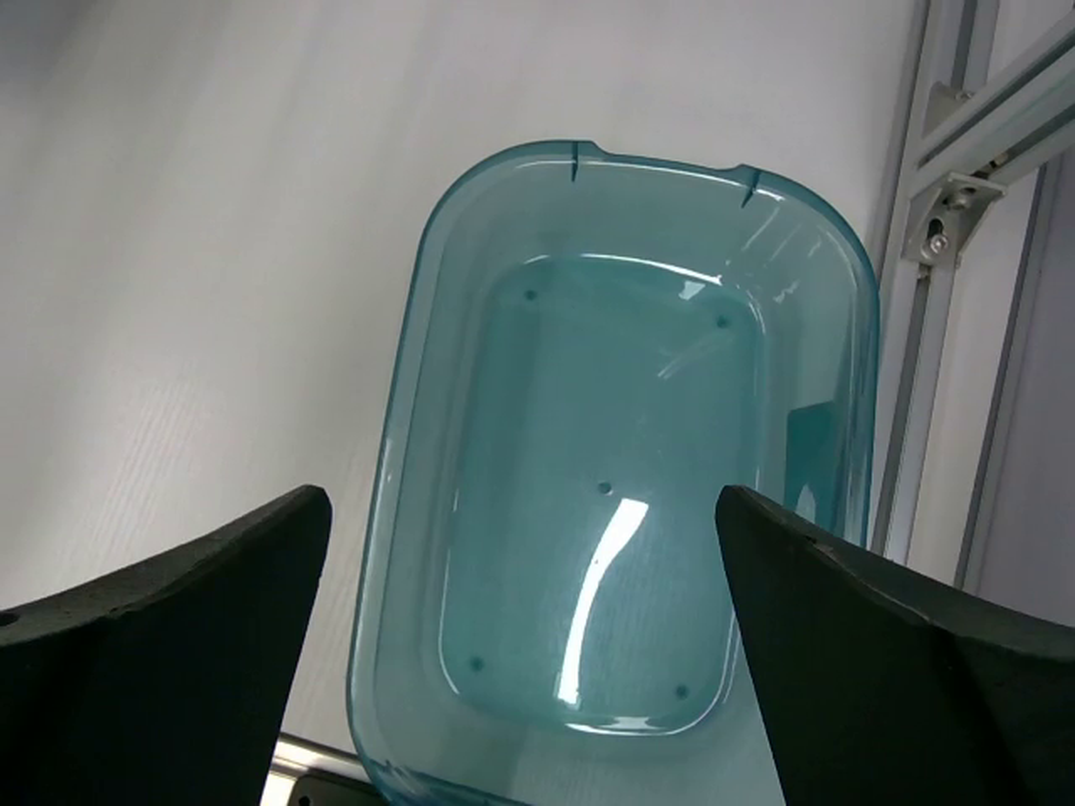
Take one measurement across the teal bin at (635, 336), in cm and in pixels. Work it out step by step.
Actual size ≈ 25.4 cm
Edge pixels: (379, 458), (864, 522)
Apparent size = √((864 - 379)² + (522 - 458)²) = 489 px
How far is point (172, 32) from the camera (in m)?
0.447
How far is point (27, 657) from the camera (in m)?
0.061
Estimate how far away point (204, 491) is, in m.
0.412
